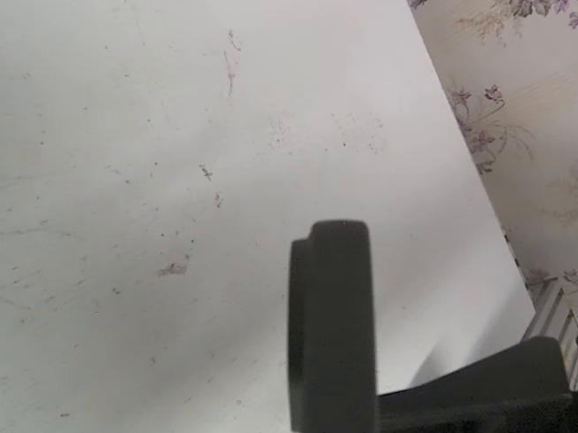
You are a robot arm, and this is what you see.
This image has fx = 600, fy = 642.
Which one is closer to the lens, pixel [315, 415] or pixel [567, 50], in this image?
pixel [315, 415]

Give the depth of pixel [232, 226] relative to the camera. (in cm) Digits only.
37.2

closer one? pixel [570, 431] / pixel [67, 389]
pixel [570, 431]

Can you tell how far pixel [253, 50] is from the camera, in cm? Digits only.
42.9

What is the distance between the camera and pixel [92, 33], in cm? Digits only.
33.9

